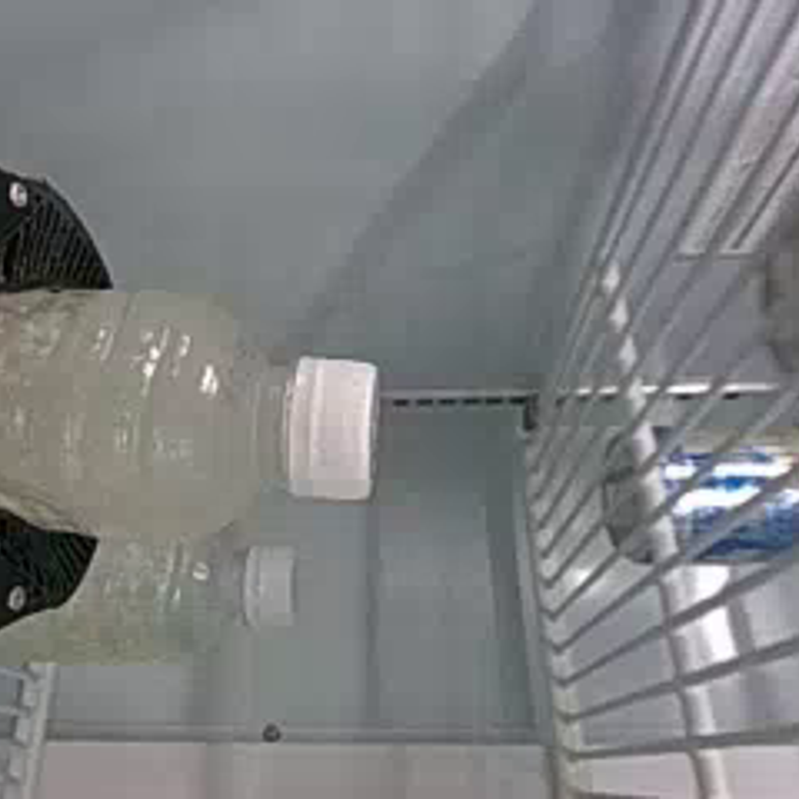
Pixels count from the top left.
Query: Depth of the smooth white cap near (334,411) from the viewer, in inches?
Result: The depth is 5.9 in.
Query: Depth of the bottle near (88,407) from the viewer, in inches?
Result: The depth is 5.4 in.
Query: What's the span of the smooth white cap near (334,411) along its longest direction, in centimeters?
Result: It comes to about 3.0 cm.
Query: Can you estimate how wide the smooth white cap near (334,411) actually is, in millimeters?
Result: Just about 18 mm.
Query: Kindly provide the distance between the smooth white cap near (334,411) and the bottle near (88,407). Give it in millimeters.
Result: About 48 mm.
